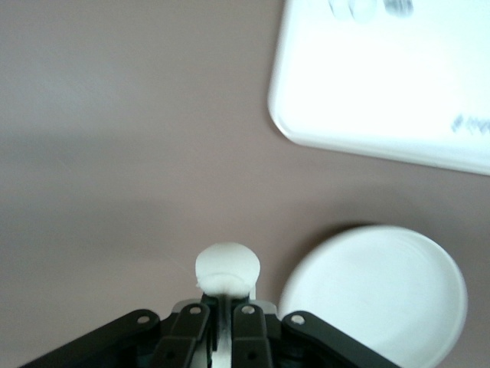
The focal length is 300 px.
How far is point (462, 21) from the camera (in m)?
0.278
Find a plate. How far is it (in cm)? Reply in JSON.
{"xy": [375, 295], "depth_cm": 33.4}
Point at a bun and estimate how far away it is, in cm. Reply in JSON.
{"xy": [227, 267], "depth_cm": 13.9}
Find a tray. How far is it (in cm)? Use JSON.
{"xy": [390, 83], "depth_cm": 28.6}
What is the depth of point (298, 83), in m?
0.282
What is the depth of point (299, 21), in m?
0.272
